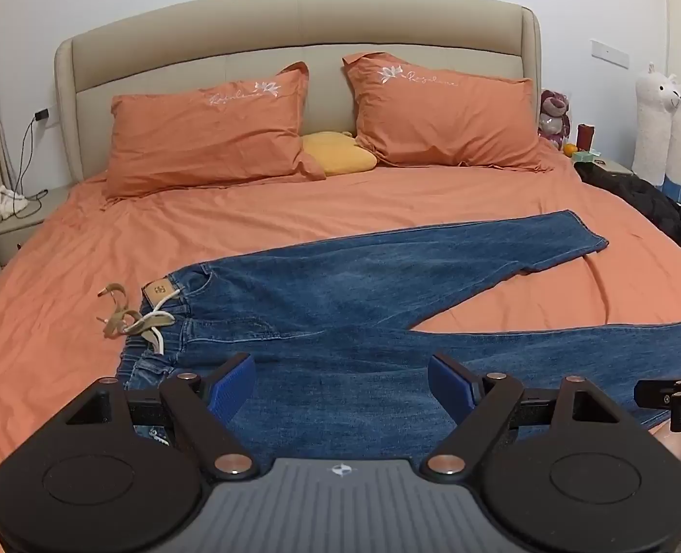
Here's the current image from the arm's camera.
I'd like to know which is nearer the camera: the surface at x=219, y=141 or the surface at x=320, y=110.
The surface at x=219, y=141.
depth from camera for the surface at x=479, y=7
1063 mm.
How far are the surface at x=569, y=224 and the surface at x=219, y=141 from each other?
966 mm.
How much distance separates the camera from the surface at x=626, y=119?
1472 mm.
